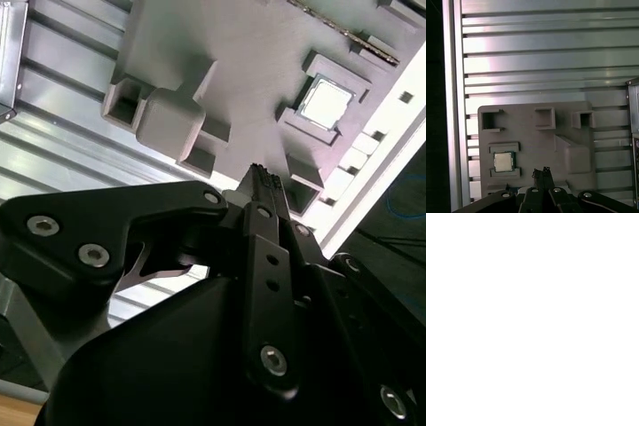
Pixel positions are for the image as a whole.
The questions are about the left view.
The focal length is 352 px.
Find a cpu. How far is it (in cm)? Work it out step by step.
Pixel: (324, 99)
Edges: (307, 92), (343, 114)
Size in the image = sqrt((343 - 307)^2 + (114 - 92)^2) = 42 px
Physical size ≈ 3.6 cm
Distance = focal length * physical size / size in the image = 352 * 3.6 / 42 = 30.2 cm
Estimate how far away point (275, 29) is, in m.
0.276
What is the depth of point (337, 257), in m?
0.122
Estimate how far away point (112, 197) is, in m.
0.094
